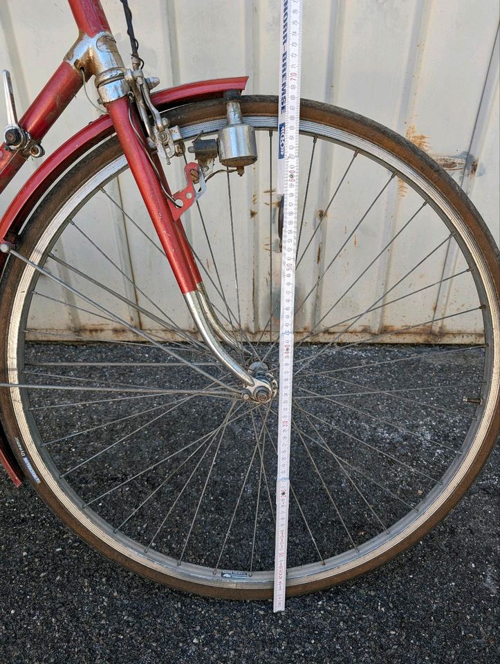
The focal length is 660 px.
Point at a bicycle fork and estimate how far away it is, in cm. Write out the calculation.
Position in the image: (178, 242)
Edges: (116, 99), (259, 402)
Apparent size = √((259 - 116)² + (402 - 99)²) = 335 px
Real size ≈ 40.3 cm
Depth = focal length · real size / apparent size = 660 · 40.3 / 335 = 79.4 cm
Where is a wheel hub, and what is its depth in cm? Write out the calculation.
Position in the image: (261, 384)
Edges: (259, 402), (262, 362)
Apparent size = √((262 - 259)² + (402 - 362)²) = 40 px
Real size ≈ 5.3 cm
Depth = focal length · real size / apparent size = 660 · 5.3 / 40 = 87.5 cm
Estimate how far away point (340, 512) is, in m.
1.079
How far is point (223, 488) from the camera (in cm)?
112.5
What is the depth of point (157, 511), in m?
1.082
